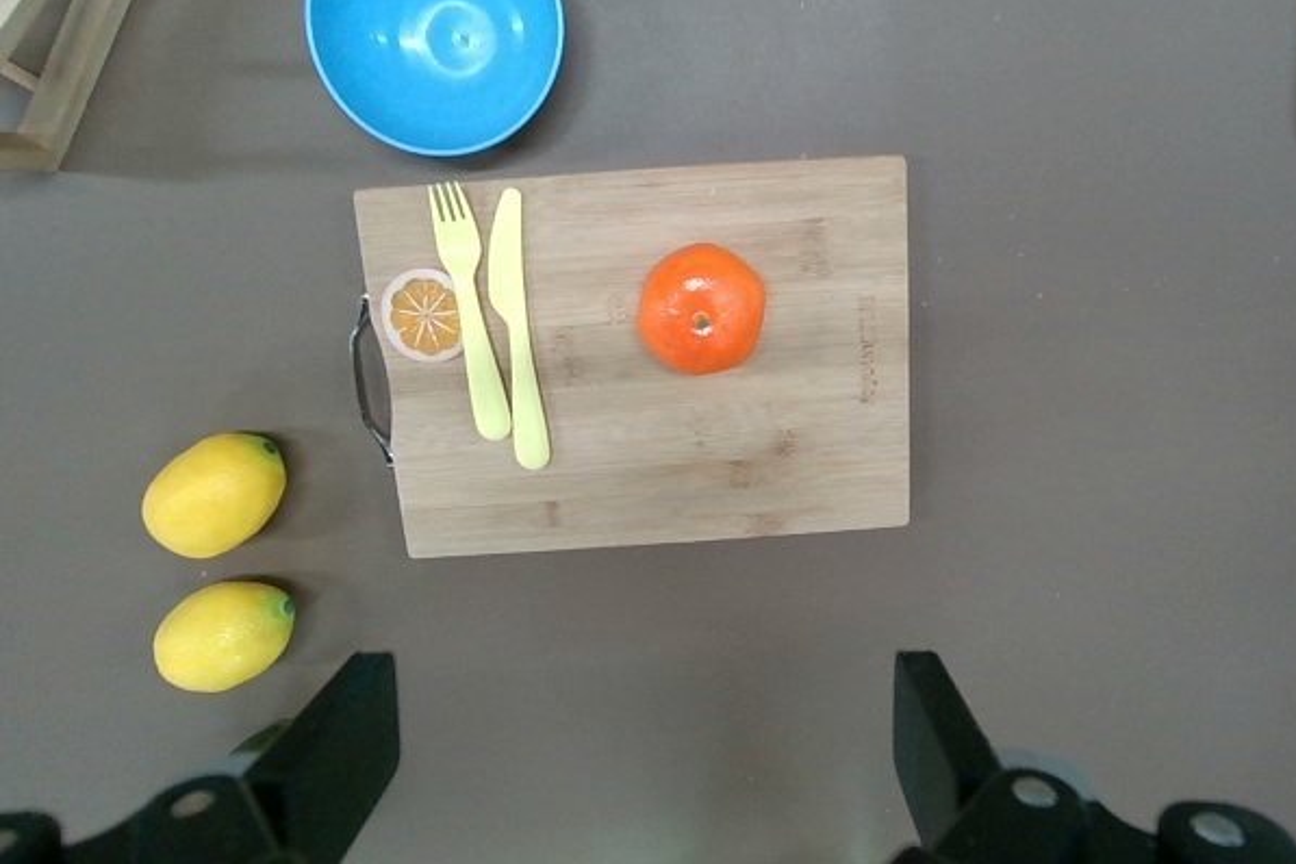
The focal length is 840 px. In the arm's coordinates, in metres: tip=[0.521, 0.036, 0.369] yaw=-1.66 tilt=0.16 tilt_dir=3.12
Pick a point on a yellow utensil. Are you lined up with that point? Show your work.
Yellow utensil: pixel (456, 229)
Where the gripper would land: (675, 325)
Error right in the picture ≈ -0.129 m
Error up in the picture ≈ 0.050 m
Picture right, in the arm's axes = (cos(yaw), sin(yaw)) = (cos(-1.66), sin(-1.66)) = (-0.089, -0.996)
Picture up, in the arm's axes = (-sin(yaw), cos(yaw)) = (0.996, -0.089)
Move = error right × picture right + error up × picture up = -0.129 × (-0.089, -0.996) + 0.050 × (0.996, -0.089) = (0.061, 0.124) m
Target = tip + move = (0.521, 0.036) + (0.061, 0.124) = (0.582, 0.160) m
Distance to move = √(0.061² + 0.124²) = 0.138 m
Lined up (within 0.02 m)? 0.138 ≥ 0.02, so no
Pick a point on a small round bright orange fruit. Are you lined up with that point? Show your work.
Small round bright orange fruit: pixel (702, 309)
Where the gripper would land: (675, 325)
Error right in the picture ≈ 0.014 m
Error up in the picture ≈ 0.008 m
Picture right, in the arm's axes = (cos(yaw), sin(yaw)) = (cos(-1.66), sin(-1.66)) = (-0.089, -0.996)
Picture up, in the arm's axes = (-sin(yaw), cos(yaw)) = (0.996, -0.089)
Move = error right × picture right + error up × picture up = 0.014 × (-0.089, -0.996) + 0.008 × (0.996, -0.089) = (0.007, -0.015) m
Target = tip + move = (0.521, 0.036) + (0.007, -0.015) = (0.528, 0.021) m
Distance to move = √(0.007² + (-0.015)²) = 0.017 m
Lined up (within 0.02 m)? 0.017 < 0.02, so yes
